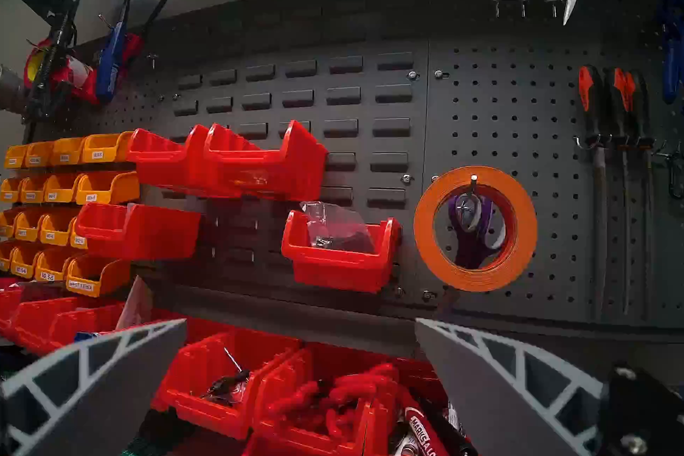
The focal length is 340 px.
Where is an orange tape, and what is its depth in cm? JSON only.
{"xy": [499, 187], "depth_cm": 30.3}
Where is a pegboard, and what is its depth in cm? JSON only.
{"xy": [327, 56], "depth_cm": 51.7}
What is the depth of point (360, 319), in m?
0.469
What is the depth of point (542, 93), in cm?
40.6
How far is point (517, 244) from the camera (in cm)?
29.8
